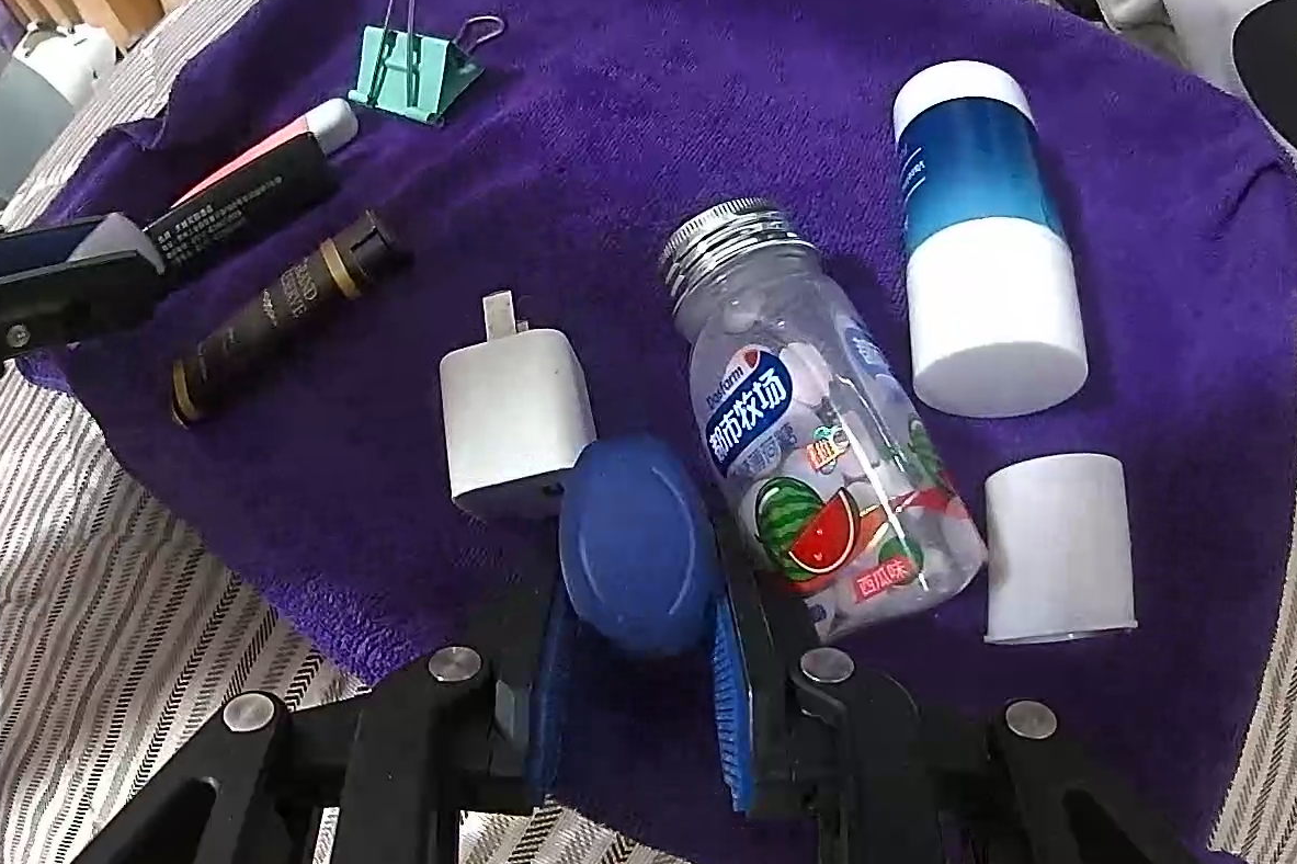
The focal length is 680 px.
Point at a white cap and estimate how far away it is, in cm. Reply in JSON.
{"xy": [1061, 545], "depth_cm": 9.4}
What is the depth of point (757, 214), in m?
0.13
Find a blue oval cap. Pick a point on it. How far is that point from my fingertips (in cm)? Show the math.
Where the fingertips would meet: at (646, 551), depth ≈ 12.9 cm
Blue oval cap: at (639, 545), depth ≈ 9.6 cm
Ahead = object depth − fingertip depth = 9.6 − 12.9 = -3.3 cm
Right of the fingertips ≈ -0.1 cm
Down from the fingertips ≈ -1.0 cm
Total distance = √(ahead² + right² + down²) = √((-3.3)² + (-0.1)² + (-1.0)²) = 3.4 cm
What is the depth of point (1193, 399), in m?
0.12
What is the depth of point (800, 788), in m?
0.06
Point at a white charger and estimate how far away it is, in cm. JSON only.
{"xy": [513, 419], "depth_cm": 11.6}
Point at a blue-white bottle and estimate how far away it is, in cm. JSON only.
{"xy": [985, 232], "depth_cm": 11.3}
